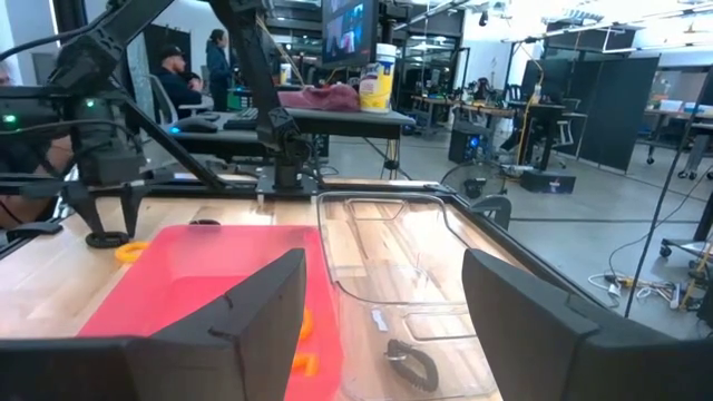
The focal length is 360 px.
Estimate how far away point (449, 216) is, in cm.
72.4
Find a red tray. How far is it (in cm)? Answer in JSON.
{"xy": [202, 257], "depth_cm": 44.4}
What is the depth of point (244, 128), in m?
1.119
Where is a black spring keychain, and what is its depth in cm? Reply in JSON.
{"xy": [399, 350], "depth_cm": 36.0}
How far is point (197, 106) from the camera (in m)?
3.284
